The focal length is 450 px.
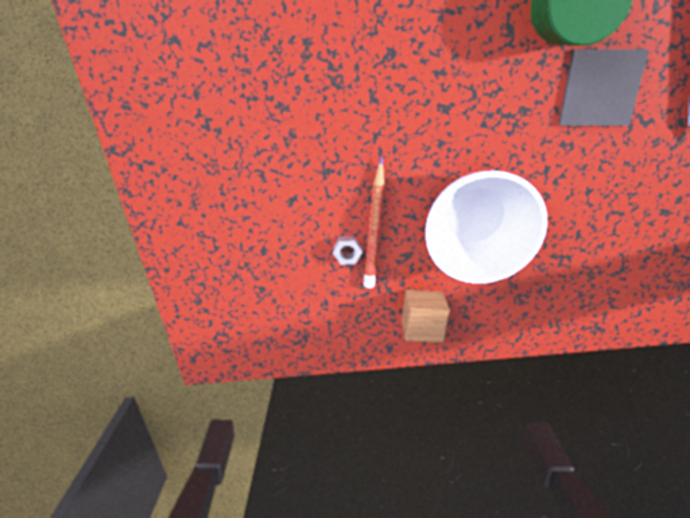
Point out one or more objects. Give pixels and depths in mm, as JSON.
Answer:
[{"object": "nut", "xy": [344, 256], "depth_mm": 357}, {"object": "bowl", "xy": [485, 227], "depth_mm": 346}, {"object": "tile", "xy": [603, 87], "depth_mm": 303}, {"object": "pencil", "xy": [375, 227], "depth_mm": 343}, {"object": "cylinder", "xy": [577, 20], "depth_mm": 261}, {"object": "block", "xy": [425, 316], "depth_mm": 351}]

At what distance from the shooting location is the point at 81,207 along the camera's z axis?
4.177ft

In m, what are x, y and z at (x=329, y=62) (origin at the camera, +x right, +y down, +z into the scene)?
(-0.010, -0.130, 0.301)

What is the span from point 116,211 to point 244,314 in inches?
41.91

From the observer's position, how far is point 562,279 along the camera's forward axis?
1.215ft

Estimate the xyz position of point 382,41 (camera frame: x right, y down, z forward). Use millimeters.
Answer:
(24, -141, 295)

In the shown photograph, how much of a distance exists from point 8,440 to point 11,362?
38.2 cm

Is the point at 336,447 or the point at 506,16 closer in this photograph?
the point at 506,16

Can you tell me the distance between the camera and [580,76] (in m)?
0.300

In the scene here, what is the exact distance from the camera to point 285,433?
0.695 m

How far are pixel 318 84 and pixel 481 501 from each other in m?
0.522

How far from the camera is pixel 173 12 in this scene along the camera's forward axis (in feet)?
0.949

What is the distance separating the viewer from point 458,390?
734mm

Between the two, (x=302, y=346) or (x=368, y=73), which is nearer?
(x=368, y=73)

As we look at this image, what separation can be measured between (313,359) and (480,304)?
15.4 centimetres

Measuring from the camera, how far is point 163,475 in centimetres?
171.6

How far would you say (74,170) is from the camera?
1228 millimetres

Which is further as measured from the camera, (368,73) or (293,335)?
(293,335)
